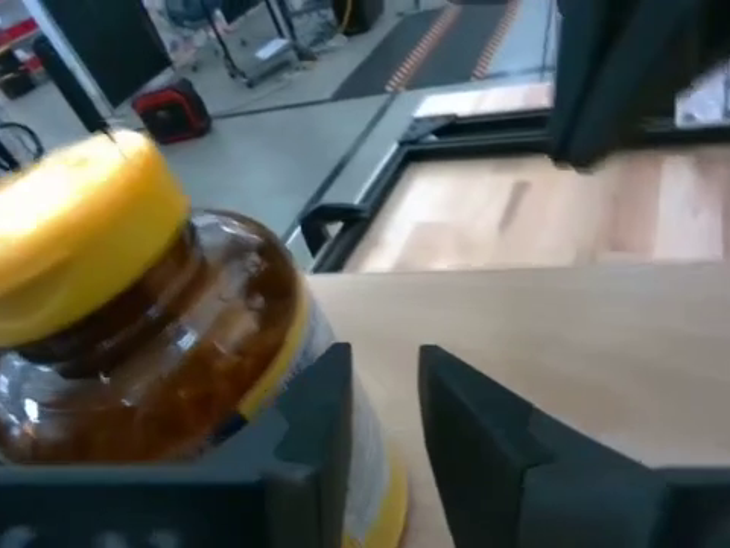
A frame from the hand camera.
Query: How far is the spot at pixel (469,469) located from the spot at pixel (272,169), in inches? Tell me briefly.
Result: About 111.4 inches.
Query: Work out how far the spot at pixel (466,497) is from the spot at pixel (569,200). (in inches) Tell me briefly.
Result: Estimated: 17.5 inches.
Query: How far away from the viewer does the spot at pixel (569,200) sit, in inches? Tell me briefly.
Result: 18.6 inches, roughly.
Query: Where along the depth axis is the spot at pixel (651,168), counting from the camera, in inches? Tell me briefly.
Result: Around 18.5 inches.
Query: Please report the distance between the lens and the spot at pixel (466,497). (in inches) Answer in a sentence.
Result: It's 3.1 inches away.
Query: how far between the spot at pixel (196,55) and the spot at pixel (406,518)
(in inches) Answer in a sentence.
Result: I get 214.0 inches.
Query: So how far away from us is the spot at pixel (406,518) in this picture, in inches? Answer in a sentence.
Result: I'd say 6.0 inches.
